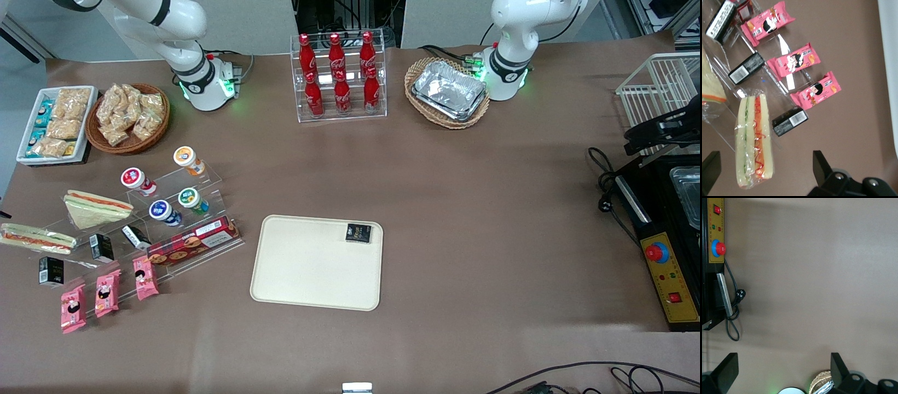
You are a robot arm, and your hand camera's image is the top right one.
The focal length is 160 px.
How distant is the sandwich at (753,141) from the gripper fingertips?
Answer:
Approximately 0.085 meters
